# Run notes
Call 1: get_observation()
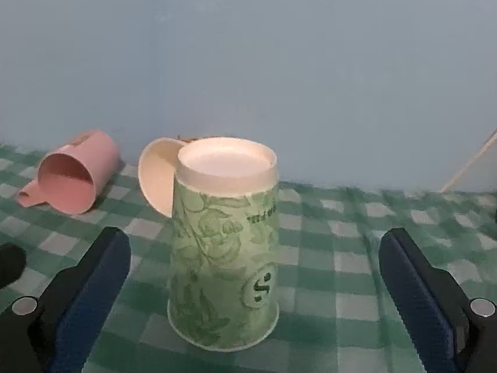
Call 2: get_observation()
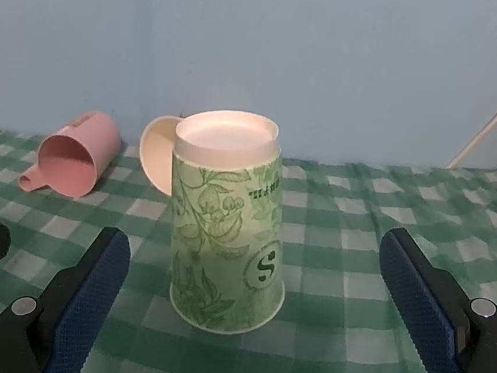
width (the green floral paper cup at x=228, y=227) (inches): 2.5
